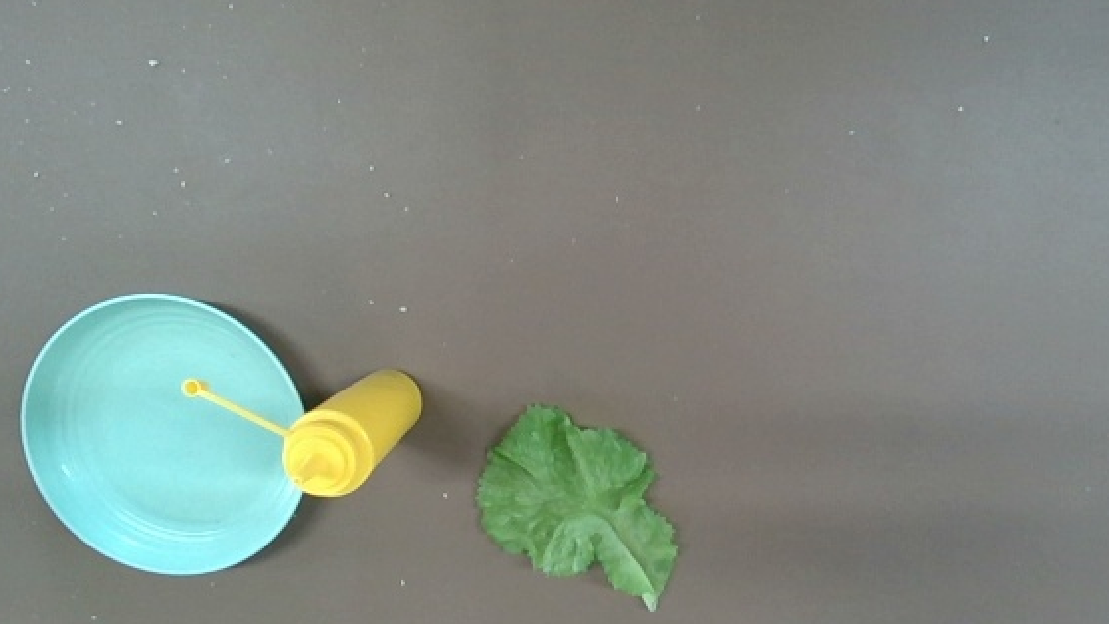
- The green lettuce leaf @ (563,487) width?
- 14.3 centimeters
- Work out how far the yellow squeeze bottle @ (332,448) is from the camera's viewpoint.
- 39.3 centimeters
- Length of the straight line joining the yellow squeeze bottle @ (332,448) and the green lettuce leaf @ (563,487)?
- 19.3 centimeters
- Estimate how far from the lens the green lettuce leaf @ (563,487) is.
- 54.5 centimeters
